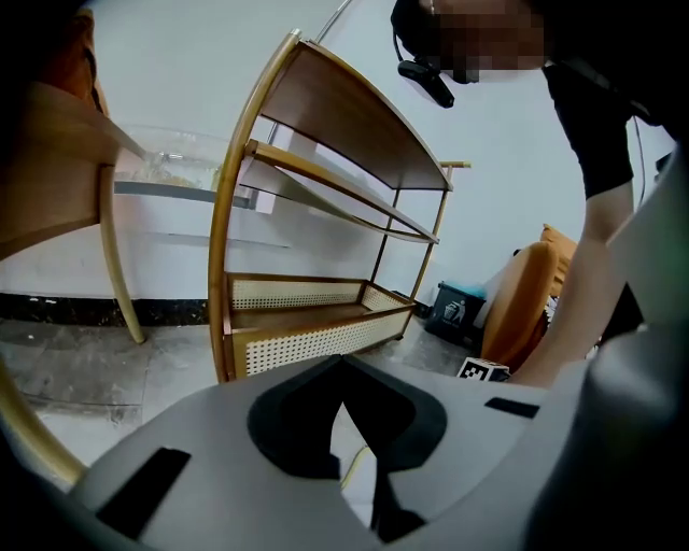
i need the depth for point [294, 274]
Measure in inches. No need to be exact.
23 inches
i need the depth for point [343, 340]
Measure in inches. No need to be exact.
16 inches
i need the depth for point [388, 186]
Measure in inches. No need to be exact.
27 inches
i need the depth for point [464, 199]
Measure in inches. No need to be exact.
34 inches
